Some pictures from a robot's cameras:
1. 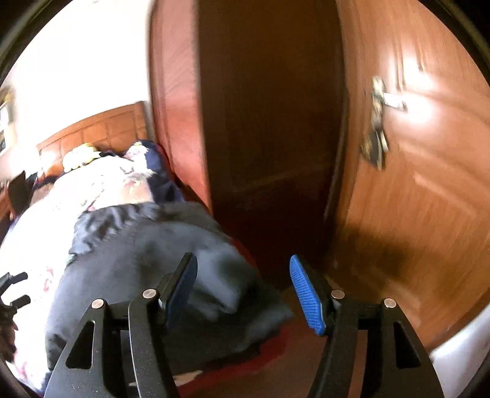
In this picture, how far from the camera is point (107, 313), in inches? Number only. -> 2.4
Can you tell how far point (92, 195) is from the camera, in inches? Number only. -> 29.8
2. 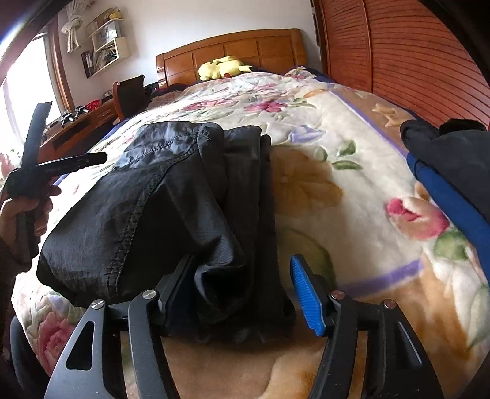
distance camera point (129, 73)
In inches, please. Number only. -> 48.8
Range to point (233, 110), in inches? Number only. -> 23.5
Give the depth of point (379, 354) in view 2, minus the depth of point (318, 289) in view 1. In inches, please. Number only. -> -1.5
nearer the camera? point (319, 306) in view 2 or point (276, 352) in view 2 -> point (319, 306) in view 2
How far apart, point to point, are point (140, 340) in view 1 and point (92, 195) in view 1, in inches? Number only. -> 40.8
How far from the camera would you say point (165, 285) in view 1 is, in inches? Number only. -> 3.3
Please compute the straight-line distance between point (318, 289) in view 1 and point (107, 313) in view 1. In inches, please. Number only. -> 3.8
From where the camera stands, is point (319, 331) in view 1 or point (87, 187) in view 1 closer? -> point (319, 331) in view 1
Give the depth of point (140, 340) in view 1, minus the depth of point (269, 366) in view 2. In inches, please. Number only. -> -3.0
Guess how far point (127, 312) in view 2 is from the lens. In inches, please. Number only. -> 2.6
